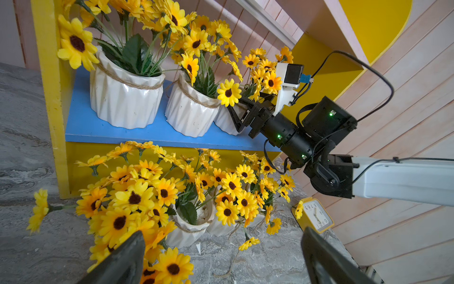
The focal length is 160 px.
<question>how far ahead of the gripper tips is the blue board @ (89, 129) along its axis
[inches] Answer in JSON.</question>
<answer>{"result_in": 5.1}</answer>
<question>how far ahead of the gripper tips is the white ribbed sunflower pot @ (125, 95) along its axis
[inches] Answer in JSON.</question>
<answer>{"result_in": 5.7}</answer>
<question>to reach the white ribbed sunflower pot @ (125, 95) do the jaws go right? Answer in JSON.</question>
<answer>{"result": false}</answer>
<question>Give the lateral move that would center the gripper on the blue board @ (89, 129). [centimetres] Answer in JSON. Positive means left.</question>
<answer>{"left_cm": 17.3}</answer>
